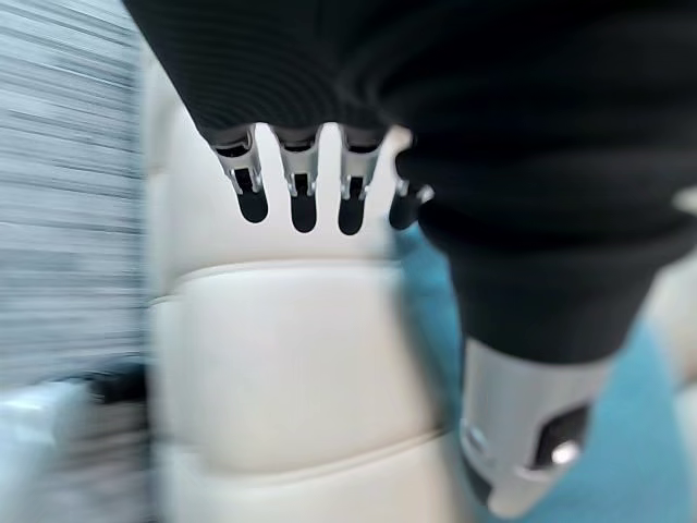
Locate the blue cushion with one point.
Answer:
(643, 436)

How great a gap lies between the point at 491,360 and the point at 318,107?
65 millimetres

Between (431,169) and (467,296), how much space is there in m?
0.025

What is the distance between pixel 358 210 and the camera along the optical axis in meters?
0.169

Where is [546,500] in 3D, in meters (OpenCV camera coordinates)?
(0.185, 0.215, 0.333)

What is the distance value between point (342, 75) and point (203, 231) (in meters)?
0.365

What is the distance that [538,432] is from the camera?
0.068 m

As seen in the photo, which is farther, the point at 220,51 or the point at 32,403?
the point at 32,403

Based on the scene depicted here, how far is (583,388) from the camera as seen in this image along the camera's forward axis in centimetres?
6.3

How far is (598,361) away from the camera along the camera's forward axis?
0.060 meters

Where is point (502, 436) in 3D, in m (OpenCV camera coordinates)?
(0.031, 0.033, 0.073)

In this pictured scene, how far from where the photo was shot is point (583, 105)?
0.139ft

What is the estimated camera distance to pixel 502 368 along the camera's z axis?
0.066 m

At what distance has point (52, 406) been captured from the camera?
1.447ft

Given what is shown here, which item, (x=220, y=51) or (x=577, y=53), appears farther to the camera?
(x=220, y=51)

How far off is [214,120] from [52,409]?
0.542 m

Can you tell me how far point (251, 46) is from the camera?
0.061m

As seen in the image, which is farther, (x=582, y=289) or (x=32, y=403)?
(x=32, y=403)
